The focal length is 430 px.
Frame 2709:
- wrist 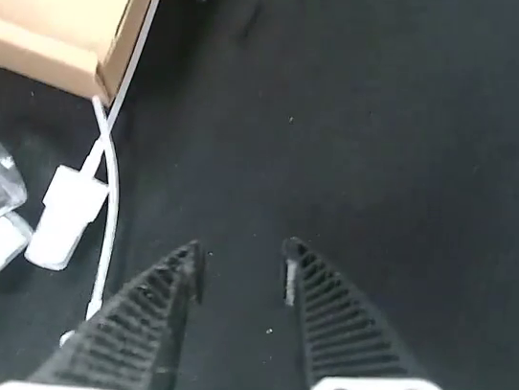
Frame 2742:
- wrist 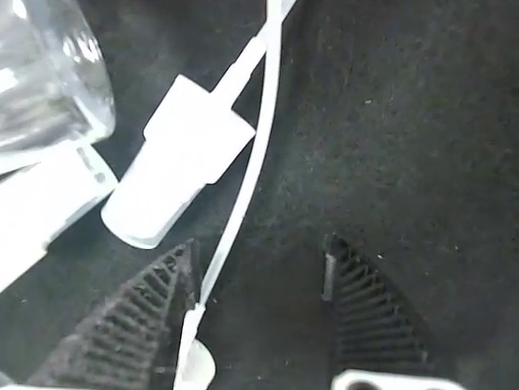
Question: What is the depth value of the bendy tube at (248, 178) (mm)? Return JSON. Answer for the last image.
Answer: {"value_mm": 129}

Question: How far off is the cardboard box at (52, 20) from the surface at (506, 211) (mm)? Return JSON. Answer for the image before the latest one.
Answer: {"value_mm": 249}

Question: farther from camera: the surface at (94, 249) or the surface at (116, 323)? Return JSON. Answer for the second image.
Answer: {"value": "surface at (94, 249)"}

